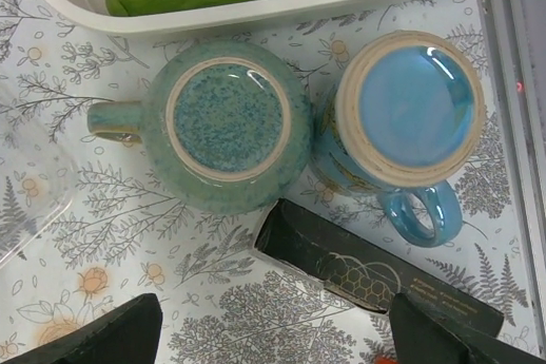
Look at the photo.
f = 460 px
The arm's lateral step to align the jaws with the teal glazed mug at (x=398, y=122) is 2.6 in to the right.
Moving straight along its axis, the tool tip reaches the level of the teal glazed mug at (x=398, y=122) after 4.9 in.
